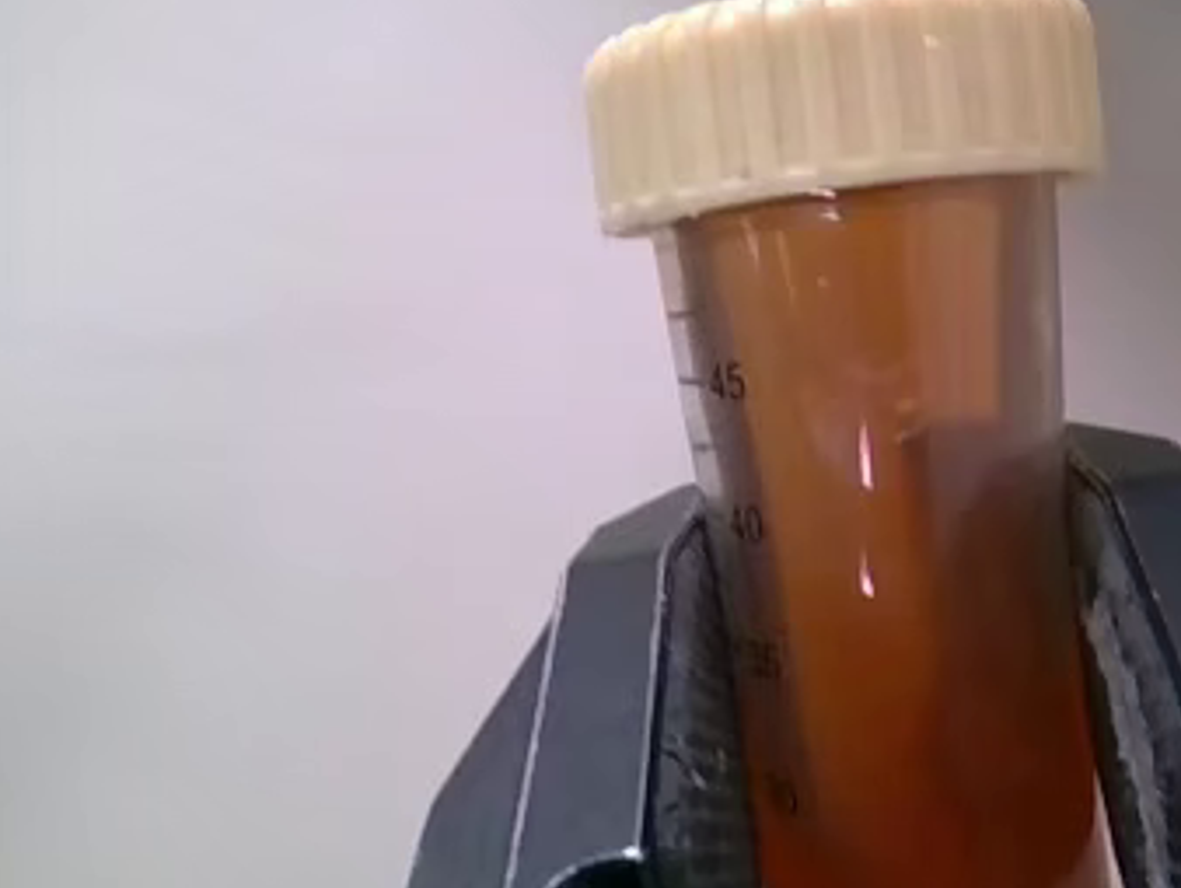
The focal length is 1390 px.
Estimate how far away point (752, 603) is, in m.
0.084
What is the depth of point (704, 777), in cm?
7.4
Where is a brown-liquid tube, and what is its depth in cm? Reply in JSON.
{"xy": [871, 333], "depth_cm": 7.9}
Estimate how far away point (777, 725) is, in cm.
8.5
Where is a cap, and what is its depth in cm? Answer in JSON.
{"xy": [840, 85], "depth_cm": 7.7}
